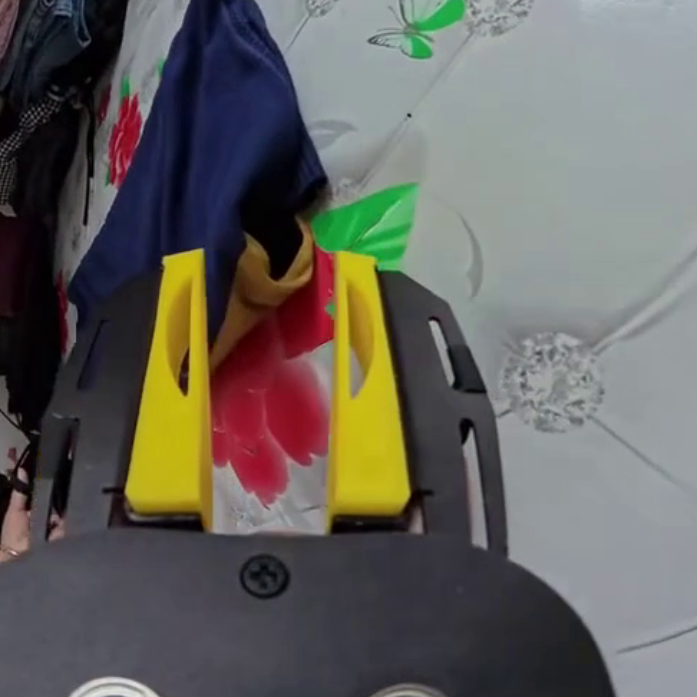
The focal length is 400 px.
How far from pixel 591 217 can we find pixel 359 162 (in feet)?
0.45

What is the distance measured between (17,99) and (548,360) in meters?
1.19

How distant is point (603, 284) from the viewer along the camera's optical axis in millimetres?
154

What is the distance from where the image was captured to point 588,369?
161 millimetres

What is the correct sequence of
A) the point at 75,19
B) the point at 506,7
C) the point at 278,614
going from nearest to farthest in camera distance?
the point at 278,614
the point at 506,7
the point at 75,19

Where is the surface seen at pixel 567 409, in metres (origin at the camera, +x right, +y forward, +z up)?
(0.096, 0.169, -0.029)

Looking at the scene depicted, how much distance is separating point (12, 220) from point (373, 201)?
138.9cm

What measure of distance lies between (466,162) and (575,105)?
0.199 ft

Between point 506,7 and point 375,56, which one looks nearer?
point 506,7

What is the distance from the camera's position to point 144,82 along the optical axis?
0.47 meters

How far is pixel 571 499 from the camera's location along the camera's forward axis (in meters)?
0.17

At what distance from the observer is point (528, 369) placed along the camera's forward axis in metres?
0.18

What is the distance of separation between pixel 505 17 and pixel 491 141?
0.07m

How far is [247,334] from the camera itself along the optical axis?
30.9 cm

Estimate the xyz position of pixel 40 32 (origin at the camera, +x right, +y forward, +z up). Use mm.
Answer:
(-587, 468, 615)

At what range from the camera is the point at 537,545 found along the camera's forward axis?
0.591 ft

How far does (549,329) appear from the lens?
171mm

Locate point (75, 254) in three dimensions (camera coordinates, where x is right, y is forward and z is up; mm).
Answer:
(-667, 816, 214)

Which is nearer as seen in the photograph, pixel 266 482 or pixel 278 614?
pixel 278 614

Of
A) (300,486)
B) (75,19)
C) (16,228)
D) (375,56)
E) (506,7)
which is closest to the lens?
(506,7)

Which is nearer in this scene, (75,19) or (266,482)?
(266,482)

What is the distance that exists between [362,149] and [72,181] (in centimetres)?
104.5

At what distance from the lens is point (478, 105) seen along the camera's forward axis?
175 millimetres
